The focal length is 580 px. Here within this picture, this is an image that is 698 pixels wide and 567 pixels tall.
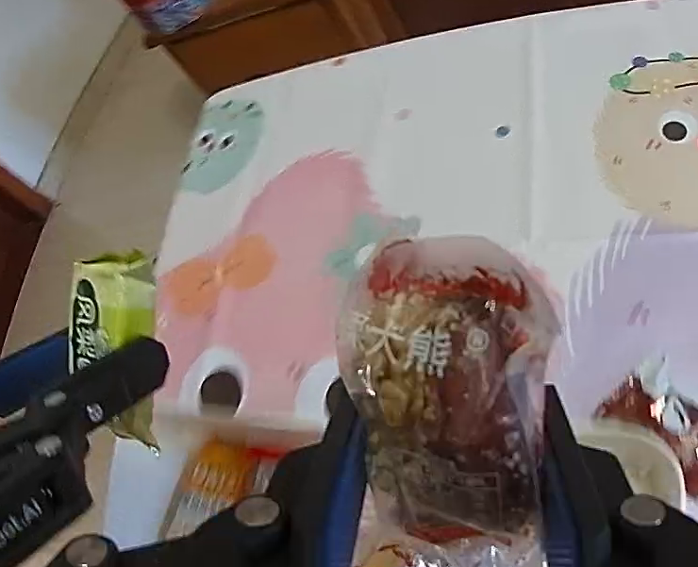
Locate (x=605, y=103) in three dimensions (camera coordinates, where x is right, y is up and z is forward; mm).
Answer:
(183, 131, 373)

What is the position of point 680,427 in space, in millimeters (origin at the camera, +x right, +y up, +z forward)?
(166, -77, 253)

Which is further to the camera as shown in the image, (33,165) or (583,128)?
(33,165)

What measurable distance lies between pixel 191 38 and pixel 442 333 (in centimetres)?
123.6

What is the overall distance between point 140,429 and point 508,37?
1.368 ft

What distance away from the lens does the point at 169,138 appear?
1794mm

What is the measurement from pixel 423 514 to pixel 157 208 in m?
1.680

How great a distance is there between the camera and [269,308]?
1.415 feet

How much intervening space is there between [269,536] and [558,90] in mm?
403

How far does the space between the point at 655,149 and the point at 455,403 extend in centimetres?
32.0

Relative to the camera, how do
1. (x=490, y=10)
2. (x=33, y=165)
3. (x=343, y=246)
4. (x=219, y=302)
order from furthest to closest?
1. (x=33, y=165)
2. (x=490, y=10)
3. (x=219, y=302)
4. (x=343, y=246)

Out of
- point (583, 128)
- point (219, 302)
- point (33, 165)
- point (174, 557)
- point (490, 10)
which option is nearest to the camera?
point (174, 557)

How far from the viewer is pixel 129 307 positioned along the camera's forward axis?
18.3 cm

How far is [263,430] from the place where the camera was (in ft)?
1.034

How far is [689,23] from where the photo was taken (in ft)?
1.205

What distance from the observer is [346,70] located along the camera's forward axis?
20.14 inches

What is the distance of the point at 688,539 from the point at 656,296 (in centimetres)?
27.4

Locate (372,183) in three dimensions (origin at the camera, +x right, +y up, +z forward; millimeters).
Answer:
(17, 76, 436)

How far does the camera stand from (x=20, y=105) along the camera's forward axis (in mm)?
1883

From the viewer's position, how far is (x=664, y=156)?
0.335 m

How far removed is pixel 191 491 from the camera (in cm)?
35.3

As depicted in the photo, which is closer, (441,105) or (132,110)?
(441,105)

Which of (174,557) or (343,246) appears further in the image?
(343,246)
